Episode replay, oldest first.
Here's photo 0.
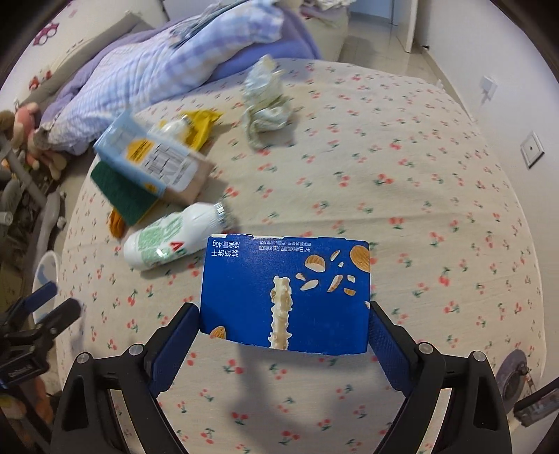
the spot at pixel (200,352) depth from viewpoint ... 154 mm
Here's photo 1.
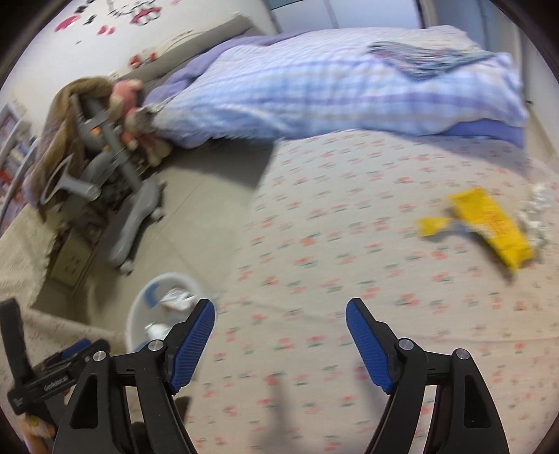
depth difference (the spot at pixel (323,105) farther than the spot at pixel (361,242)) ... 147 mm
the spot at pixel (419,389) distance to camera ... 46 mm
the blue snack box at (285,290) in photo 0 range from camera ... 104 mm
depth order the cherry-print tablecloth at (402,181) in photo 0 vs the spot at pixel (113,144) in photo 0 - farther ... the cherry-print tablecloth at (402,181) in photo 0
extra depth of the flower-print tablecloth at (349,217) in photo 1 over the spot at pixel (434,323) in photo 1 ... 91 mm
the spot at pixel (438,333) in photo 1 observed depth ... 149 mm
